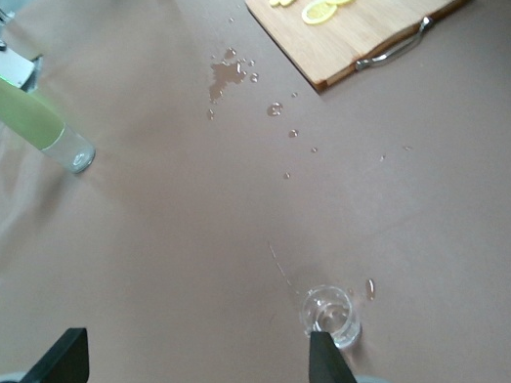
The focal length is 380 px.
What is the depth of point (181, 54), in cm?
79.5
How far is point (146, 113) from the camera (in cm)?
74.4
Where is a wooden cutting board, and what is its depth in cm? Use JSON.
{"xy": [401, 14], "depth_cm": 53.7}
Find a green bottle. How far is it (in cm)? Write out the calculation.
Pixel: (29, 119)
Edges: (19, 135), (43, 104)
Apparent span = sqrt((43 - 19)^2 + (135 - 104)^2) = 39 px
Real span: about 6.8 cm
Distance = focal length * real span / apparent span = 380 * 6.8 / 39 = 66.3 cm
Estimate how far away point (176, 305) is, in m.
0.488
